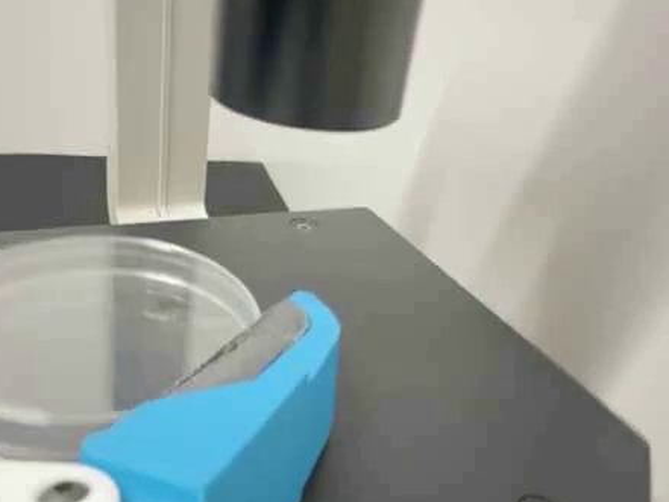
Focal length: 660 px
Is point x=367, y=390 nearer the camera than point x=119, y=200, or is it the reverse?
point x=367, y=390
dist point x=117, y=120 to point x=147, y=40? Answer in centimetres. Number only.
3.5
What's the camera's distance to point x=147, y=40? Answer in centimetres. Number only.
26.3
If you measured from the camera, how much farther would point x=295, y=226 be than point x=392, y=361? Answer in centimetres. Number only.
6.5
